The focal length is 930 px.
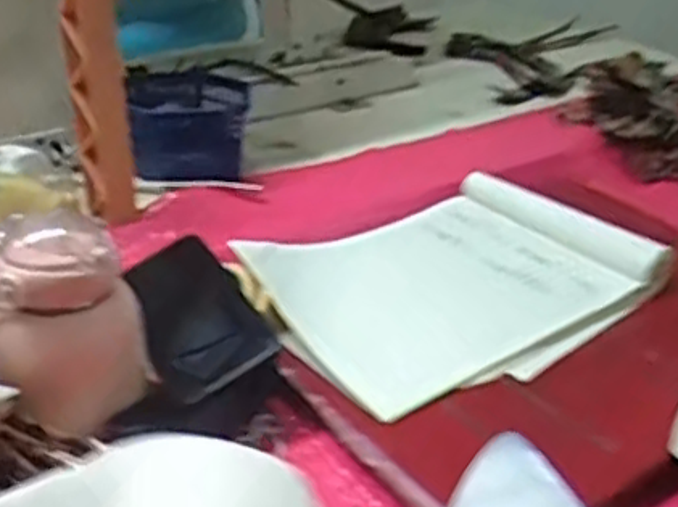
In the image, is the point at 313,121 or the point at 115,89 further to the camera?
the point at 313,121

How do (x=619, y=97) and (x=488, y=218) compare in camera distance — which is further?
(x=619, y=97)

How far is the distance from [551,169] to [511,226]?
18.8cm

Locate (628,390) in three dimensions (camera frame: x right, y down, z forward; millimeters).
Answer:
(206, 97, 662)

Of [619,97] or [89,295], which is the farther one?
[619,97]

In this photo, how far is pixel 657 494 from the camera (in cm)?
53.0

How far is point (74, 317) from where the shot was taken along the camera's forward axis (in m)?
0.55

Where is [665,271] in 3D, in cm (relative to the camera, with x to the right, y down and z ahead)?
(24.9, 1.4, 71.6)

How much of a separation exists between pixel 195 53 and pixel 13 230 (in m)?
0.66

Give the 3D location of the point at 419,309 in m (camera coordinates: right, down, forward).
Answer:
(0.063, 0.045, 0.736)

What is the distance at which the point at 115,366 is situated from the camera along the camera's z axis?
1.914 ft

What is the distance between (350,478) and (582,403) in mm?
185

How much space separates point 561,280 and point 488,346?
0.07 metres

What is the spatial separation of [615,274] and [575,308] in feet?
0.20

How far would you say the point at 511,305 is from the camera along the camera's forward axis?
2.344 feet

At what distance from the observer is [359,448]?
1.852 feet

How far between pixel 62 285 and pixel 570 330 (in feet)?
1.18

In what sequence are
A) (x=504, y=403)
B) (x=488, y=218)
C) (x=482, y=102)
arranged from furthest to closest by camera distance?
(x=482, y=102)
(x=488, y=218)
(x=504, y=403)

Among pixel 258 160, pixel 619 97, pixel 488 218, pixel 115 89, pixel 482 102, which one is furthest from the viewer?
pixel 482 102

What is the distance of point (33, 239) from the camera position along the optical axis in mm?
551

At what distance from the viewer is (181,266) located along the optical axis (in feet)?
3.55

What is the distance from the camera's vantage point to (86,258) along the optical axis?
0.54 m

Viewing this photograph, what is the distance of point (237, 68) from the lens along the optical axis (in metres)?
1.12
